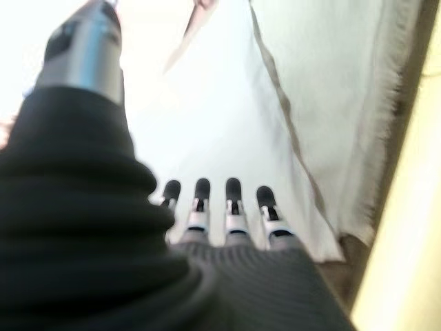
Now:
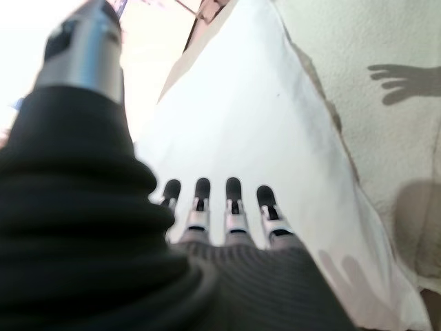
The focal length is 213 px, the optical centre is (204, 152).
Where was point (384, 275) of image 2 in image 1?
[307, 219]
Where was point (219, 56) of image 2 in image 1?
[201, 47]
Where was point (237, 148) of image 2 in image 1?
[210, 129]
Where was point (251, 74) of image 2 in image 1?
[225, 65]
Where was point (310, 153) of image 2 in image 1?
[262, 131]
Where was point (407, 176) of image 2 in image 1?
[336, 149]
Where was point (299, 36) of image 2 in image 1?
[264, 32]
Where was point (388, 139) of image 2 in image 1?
[325, 121]
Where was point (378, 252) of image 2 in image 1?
[304, 203]
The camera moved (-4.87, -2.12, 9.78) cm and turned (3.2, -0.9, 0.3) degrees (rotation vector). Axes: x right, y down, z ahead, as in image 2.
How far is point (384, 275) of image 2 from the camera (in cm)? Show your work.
Same point in image 1: (307, 219)
Lens distortion: too large to triangulate
Depth by eye ≈ 30.6 cm
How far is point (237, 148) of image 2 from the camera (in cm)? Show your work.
Same point in image 1: (210, 129)
Lens distortion: small
Corrected for the turn = (210, 129) rotated by (-3.2, 0.9, -0.3) degrees = (213, 141)
Disparity in x = 213 − 237 = -24 px
Pixels from centre = 213 − 204 = 9 px
Depth = (focal length × move right − pixels from centre × move ahead) / disparity = (213 × (-4.87) − 9 × 9.78) / (-24) = (-1037.31 − 88.02) / (-24) = -1125.33 / (-24) = 46.9 cm
